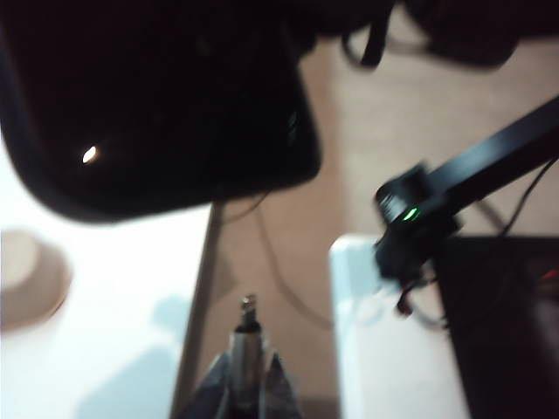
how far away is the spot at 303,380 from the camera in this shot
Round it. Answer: about 1.2 m
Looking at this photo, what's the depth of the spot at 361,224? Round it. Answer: about 1.7 m
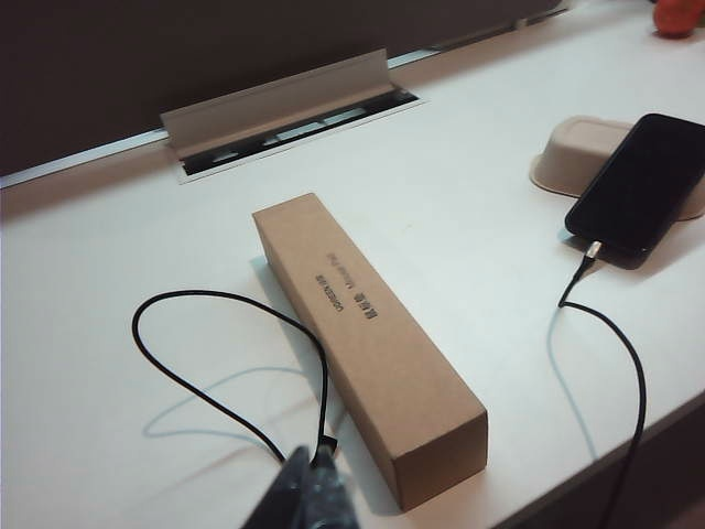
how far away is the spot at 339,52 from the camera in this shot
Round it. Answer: about 0.8 m
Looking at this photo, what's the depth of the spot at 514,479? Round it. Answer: about 0.3 m
